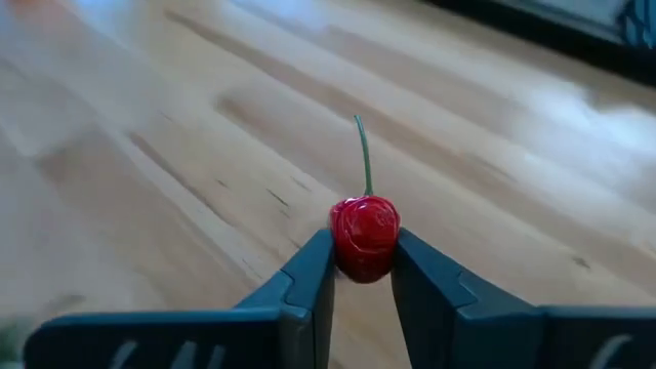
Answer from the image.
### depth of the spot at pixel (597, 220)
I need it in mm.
160 mm.

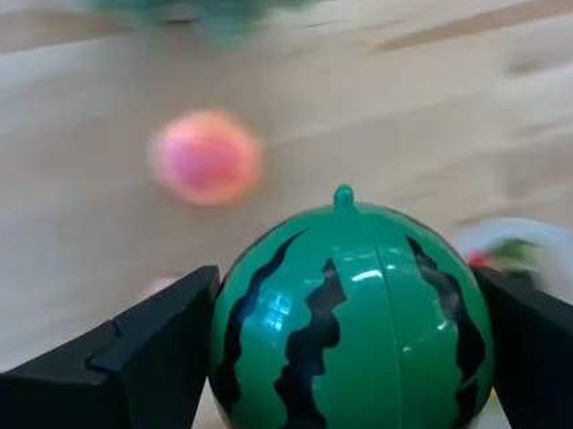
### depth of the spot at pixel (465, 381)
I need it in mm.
75 mm.

